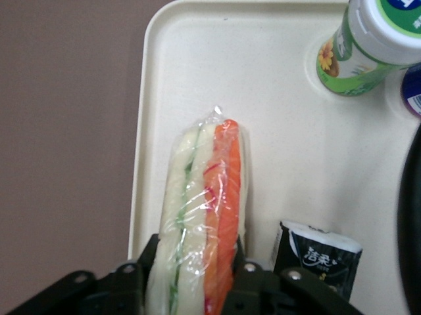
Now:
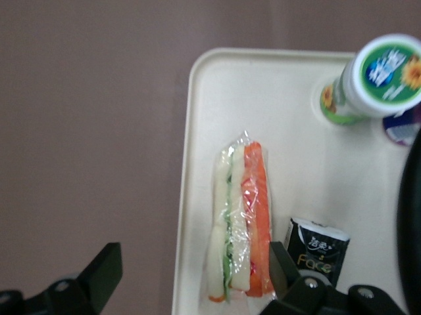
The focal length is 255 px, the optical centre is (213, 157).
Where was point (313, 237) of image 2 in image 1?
[310, 248]
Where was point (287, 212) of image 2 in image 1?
[274, 214]
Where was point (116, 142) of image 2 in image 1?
[55, 125]
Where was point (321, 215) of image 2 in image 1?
[321, 217]
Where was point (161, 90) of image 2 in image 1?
[112, 57]
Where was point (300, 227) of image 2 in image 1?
[292, 233]
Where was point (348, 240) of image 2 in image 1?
[359, 252]
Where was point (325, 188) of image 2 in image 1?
[326, 181]
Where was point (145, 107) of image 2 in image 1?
[91, 79]
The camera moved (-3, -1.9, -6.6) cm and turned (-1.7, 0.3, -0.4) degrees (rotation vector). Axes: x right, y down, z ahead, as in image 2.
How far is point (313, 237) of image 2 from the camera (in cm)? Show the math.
In image 1: (310, 248)
Lens distortion: small
With the camera's turn undone = (310, 248) rotated by (1.7, -0.3, 0.4) degrees = (307, 240)
Disparity in x = 307 - 313 = -6 px, too small to triangulate
Depth ≈ 23.2 cm
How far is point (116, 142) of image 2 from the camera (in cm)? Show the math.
In image 1: (55, 125)
Lens distortion: small
With the camera's turn undone = (55, 125) rotated by (1.7, -0.3, 0.4) degrees = (53, 116)
Disparity in x = 53 - 116 = -63 px
Pixels from centre = 53 - 213 = -160 px
Depth = (focal length · move right - pixels from centre · move ahead) / disparity = (255 · (-3) - (-160) · (-6.6)) / (-63) = (-765 - 1056) / (-63) = -1821 / (-63) = 28.9 cm
